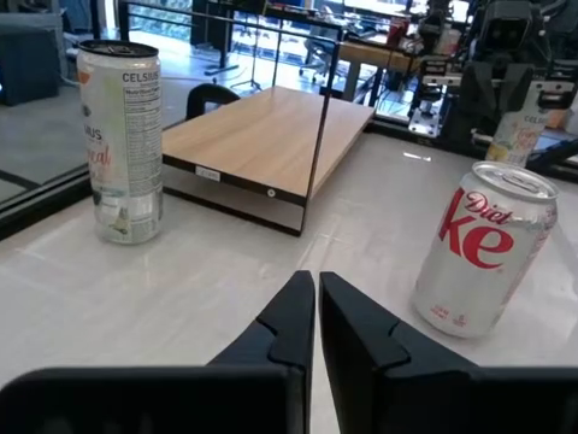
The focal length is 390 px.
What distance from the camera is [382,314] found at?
0.079 m

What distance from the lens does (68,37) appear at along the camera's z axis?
3.667 metres

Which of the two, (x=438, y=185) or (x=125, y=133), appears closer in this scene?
(x=125, y=133)

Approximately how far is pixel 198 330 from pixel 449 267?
0.613 feet

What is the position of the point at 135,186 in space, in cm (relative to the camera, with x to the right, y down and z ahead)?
(-12.5, -2.5, 31.3)

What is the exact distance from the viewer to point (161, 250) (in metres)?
0.347

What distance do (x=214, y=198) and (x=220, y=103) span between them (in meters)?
0.328

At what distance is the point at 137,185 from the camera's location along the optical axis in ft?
1.028

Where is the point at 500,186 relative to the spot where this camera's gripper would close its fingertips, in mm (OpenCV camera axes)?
(129, -40, 146)

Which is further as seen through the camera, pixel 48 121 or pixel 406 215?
pixel 48 121

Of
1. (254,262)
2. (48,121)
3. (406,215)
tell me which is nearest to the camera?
(254,262)

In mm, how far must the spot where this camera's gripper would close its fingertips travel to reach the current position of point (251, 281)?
227

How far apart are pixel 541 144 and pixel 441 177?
25.2cm

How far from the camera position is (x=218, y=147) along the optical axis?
1.439ft

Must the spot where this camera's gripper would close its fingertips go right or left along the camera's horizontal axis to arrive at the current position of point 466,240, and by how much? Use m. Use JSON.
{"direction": "right", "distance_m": 0.114}

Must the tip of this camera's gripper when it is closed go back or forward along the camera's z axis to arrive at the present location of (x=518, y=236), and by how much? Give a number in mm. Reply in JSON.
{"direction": "forward", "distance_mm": 144}

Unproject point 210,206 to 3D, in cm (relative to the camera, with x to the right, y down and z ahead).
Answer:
(-8.6, -1.1, 42.2)

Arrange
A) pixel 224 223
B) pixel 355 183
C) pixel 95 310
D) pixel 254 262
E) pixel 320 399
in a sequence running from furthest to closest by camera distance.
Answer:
1. pixel 355 183
2. pixel 224 223
3. pixel 254 262
4. pixel 95 310
5. pixel 320 399

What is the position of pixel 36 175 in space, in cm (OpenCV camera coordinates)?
(-136.0, -22.4, 205.2)

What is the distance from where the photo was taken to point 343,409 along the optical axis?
80 millimetres

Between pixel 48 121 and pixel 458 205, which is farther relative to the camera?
pixel 48 121

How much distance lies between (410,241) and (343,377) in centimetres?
36.4

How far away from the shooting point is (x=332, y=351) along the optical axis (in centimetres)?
8.7

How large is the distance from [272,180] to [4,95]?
3360 mm

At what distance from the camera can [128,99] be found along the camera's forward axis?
273 mm

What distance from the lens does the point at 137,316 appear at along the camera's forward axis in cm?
27.8

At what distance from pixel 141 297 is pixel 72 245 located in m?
0.094
